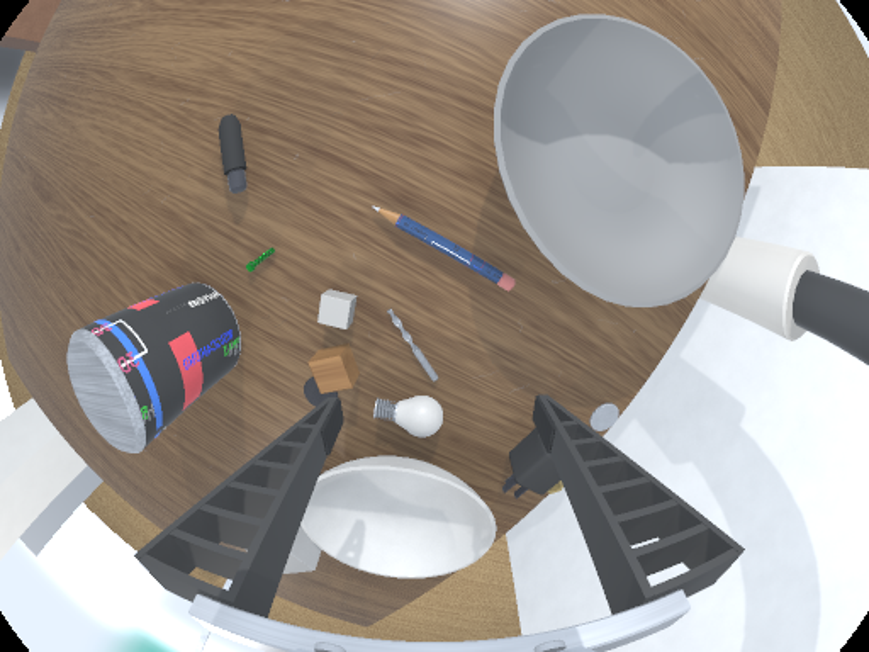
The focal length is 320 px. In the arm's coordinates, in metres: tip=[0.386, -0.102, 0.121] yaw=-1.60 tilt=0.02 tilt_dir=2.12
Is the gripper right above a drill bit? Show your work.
Drill bit: at (414, 348)
Going straight down, the gripper lands at: (439, 334)
Offset right in the image ~ -0.016 m
Offset up in the image ~ -0.008 m
Image right, in the arm's axes = (cos(yaw), sin(yaw)) = (cos(-1.60), sin(-1.60)) = (-0.029, -1.000)
Image up, in the arm's axes = (-sin(yaw), cos(yaw)) = (1.000, -0.029)
Move = offset right * image right + offset up * image up = -0.016 * (-0.029, -1.000) + (-0.008) * (1.000, -0.029) = (-0.008, 0.016) m
New position = tip + move = (0.386, -0.102) + (-0.008, 0.016) = (0.378, -0.086) m
Length of the move = sqrt((-0.008)**2 + 0.016**2) = 0.018 m
Lined up (within 0.02 m)? 0.018 < 0.02, so yes
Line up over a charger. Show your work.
Charger: at (532, 467)
Going straight down, the gripper lands at: (439, 334)
Offset right in the image ~ 0.060 m
Offset up in the image ~ -0.083 m
Image right, in the arm's axes = (cos(yaw), sin(yaw)) = (cos(-1.60), sin(-1.60)) = (-0.029, -1.000)
Image up, in the arm's axes = (-sin(yaw), cos(yaw)) = (1.000, -0.029)
Move = offset right * image right + offset up * image up = 0.060 * (-0.029, -1.000) + (-0.083) * (1.000, -0.029) = (-0.085, -0.058) m
New position = tip + move = (0.386, -0.102) + (-0.085, -0.058) = (0.301, -0.160) m
Length of the move = sqrt((-0.085)**2 + (-0.058)**2) = 0.103 m
Lined up already (within 0.02 m)? 0.103 >= 0.02, so no
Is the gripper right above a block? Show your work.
Block: at (336, 309)
Going straight down, the gripper lands at: (439, 334)
Offset right in the image ~ -0.060 m
Offset up in the image ~ 0.021 m
Image right, in the arm's axes = (cos(yaw), sin(yaw)) = (cos(-1.60), sin(-1.60)) = (-0.029, -1.000)
Image up, in the arm's axes = (-sin(yaw), cos(yaw)) = (1.000, -0.029)
Move = offset right * image right + offset up * image up = -0.060 * (-0.029, -1.000) + 0.021 * (1.000, -0.029) = (0.023, 0.059) m
New position = tip + move = (0.386, -0.102) + (0.023, 0.059) = (0.409, -0.043) m
Length of the move = sqrt(0.023**2 + 0.059**2) = 0.063 m
Lined up (within 0.02 m)? 0.063 >= 0.02, so no
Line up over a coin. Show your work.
Coin: at (313, 393)
Going straight down, the gripper lands at: (439, 334)
Offset right in the image ~ -0.090 m
Offset up in the image ~ -0.043 m
Image right, in the arm's axes = (cos(yaw), sin(yaw)) = (cos(-1.60), sin(-1.60)) = (-0.029, -1.000)
Image up, in the arm's axes = (-sin(yaw), cos(yaw)) = (1.000, -0.029)
Move = offset right * image right + offset up * image up = -0.090 * (-0.029, -1.000) + (-0.043) * (1.000, -0.029) = (-0.040, 0.091) m
New position = tip + move = (0.386, -0.102) + (-0.040, 0.091) = (0.346, -0.011) m
Length of the move = sqrt((-0.040)**2 + 0.091**2) = 0.099 m
Lined up already (within 0.02 m)? 0.099 >= 0.02, so no
